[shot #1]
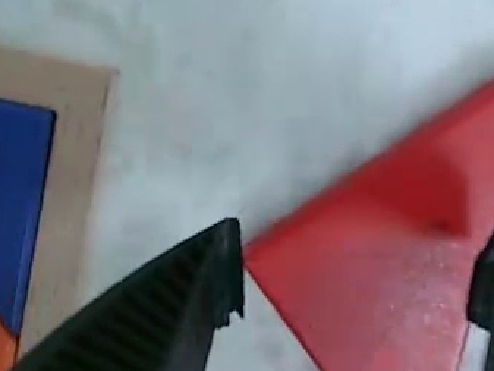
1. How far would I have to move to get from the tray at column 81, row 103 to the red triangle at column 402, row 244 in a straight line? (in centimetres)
6.8
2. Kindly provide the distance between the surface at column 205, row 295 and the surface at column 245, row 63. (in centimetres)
4.6
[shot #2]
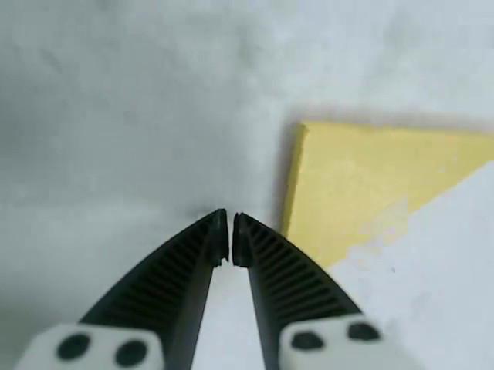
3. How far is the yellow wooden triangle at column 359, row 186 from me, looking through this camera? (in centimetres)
14.8
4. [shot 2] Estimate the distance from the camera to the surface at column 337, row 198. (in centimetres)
15.0
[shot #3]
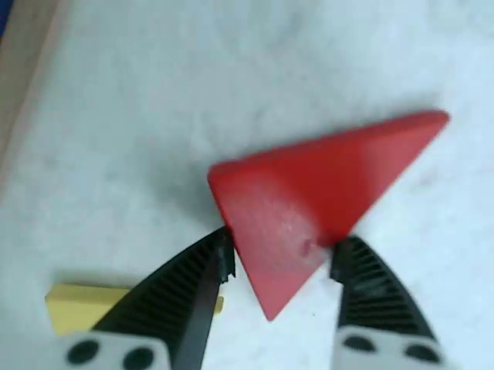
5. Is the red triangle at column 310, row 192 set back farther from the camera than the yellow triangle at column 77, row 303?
no
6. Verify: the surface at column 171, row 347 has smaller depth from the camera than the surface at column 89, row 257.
yes
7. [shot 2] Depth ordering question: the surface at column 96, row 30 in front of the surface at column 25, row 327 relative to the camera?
yes
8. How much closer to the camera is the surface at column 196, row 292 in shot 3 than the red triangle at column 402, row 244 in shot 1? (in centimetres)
3.7
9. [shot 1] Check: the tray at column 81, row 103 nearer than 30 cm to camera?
yes
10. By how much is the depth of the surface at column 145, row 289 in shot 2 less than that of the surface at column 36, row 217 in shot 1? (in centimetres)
4.1
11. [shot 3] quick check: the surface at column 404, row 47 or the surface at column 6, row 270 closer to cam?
surface at column 404, row 47
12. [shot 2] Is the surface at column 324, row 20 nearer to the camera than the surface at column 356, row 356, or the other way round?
surface at column 356, row 356
